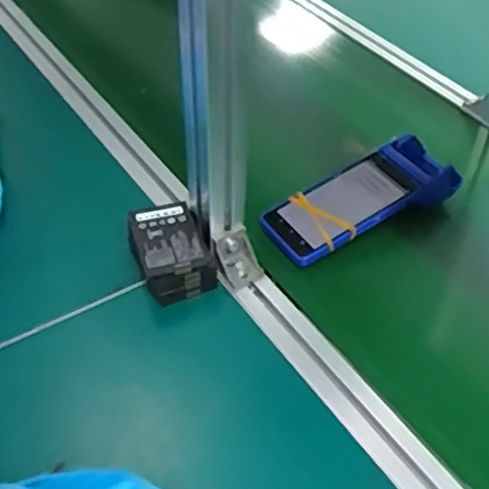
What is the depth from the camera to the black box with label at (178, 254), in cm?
62.5
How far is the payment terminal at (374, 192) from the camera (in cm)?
71.2
